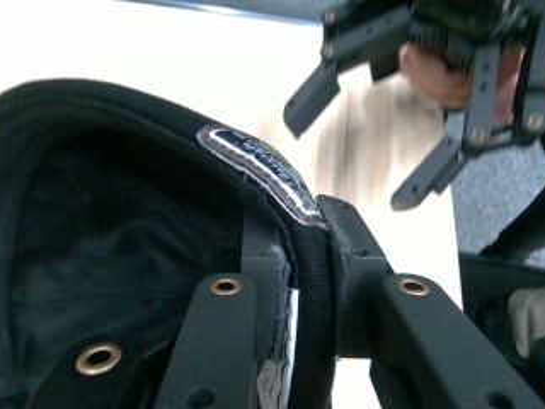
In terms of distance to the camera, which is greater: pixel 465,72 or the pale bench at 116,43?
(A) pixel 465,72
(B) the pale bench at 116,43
(B)
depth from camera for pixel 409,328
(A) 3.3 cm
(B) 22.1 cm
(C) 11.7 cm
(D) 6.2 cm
(D)
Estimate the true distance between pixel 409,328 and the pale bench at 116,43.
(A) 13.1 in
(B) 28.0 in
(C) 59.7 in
(A)
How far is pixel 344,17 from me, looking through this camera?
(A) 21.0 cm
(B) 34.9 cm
(A)
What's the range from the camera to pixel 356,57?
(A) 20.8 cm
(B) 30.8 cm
(A)
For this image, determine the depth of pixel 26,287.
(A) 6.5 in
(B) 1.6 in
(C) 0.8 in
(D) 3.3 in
(A)
